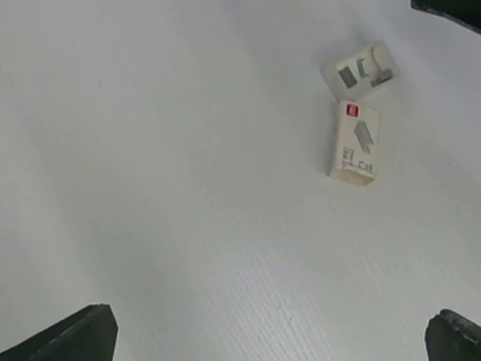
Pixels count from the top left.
Prompt: What's your best estimate of how long the small white staple box is? Roughly is fine.
Response: 56 millimeters end to end.

Prompt: distance camera the small white staple box
Roughly is fine.
Response: It's about 377 millimeters away.

